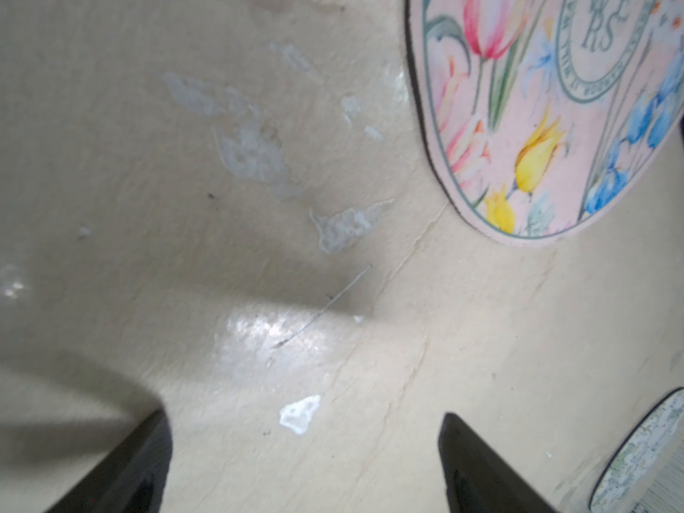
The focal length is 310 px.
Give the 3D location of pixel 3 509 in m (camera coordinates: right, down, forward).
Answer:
(-0.093, 0.065, 0.077)

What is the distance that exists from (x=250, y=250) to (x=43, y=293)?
48 millimetres

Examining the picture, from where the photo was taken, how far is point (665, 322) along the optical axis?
10.59 inches

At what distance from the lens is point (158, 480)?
0.264 feet

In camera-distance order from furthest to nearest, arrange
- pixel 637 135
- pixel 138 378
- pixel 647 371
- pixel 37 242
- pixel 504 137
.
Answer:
pixel 647 371 → pixel 637 135 → pixel 504 137 → pixel 138 378 → pixel 37 242

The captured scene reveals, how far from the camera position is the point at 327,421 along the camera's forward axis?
125 mm

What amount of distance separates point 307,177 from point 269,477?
0.110 m

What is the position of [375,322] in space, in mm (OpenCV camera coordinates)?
(12, 23, 119)

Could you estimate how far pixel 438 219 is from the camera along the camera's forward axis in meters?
0.116

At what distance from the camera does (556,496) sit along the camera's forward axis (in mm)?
301

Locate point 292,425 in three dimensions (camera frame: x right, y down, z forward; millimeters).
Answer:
(-19, 61, 117)

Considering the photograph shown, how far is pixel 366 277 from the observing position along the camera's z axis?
0.359 feet

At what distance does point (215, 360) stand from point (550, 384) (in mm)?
213

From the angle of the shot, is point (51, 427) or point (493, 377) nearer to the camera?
point (51, 427)

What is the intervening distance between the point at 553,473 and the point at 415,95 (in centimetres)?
32.0

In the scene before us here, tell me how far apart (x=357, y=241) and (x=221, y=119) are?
5.2 cm

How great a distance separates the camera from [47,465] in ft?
0.258

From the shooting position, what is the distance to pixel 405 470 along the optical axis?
165 mm

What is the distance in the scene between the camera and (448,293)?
0.133 m

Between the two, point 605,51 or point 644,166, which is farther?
point 644,166

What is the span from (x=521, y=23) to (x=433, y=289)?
0.089m

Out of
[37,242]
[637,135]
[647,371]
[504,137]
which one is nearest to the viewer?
[37,242]

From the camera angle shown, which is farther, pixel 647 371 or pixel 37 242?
pixel 647 371
